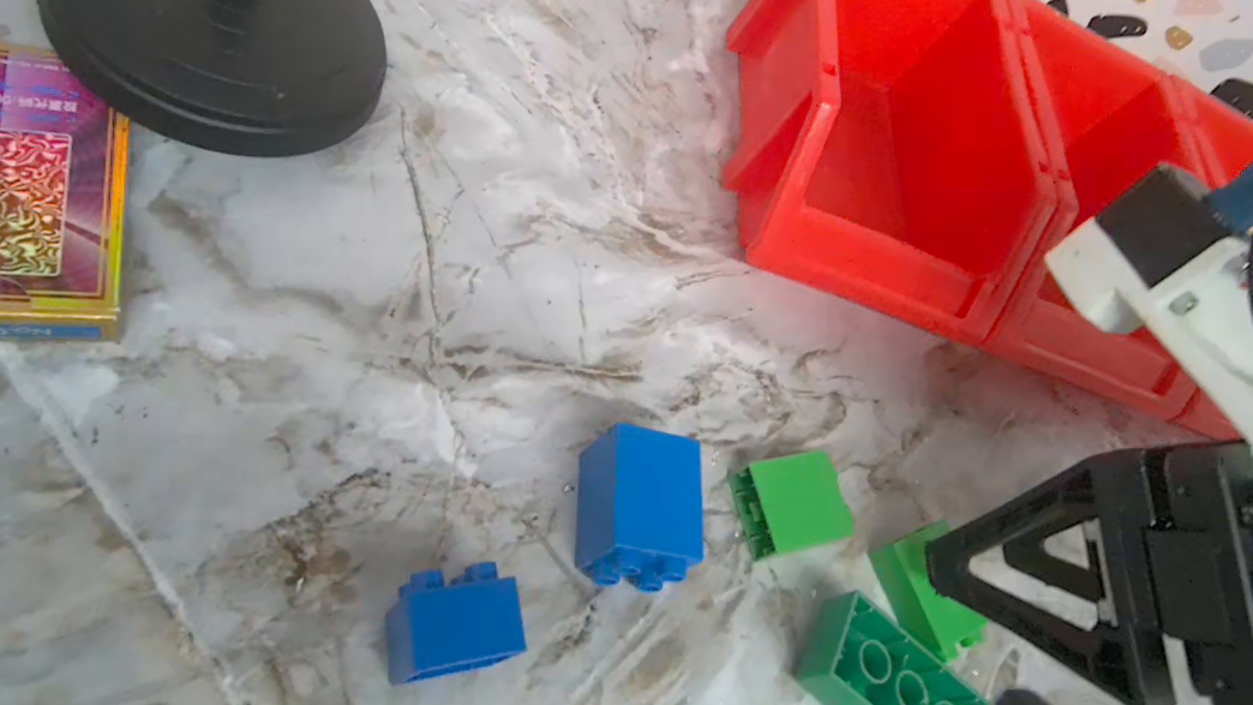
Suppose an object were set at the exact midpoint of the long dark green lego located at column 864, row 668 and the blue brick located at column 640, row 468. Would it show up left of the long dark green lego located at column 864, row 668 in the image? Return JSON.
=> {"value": "yes"}
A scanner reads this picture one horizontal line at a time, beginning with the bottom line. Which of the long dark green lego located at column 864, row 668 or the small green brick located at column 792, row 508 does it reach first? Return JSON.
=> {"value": "the long dark green lego"}
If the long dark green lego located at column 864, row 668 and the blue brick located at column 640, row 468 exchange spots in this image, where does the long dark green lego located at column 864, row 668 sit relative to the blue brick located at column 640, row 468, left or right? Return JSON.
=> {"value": "left"}
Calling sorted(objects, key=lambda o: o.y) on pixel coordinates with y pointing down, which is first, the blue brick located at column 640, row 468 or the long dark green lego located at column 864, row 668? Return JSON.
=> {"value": "the blue brick"}
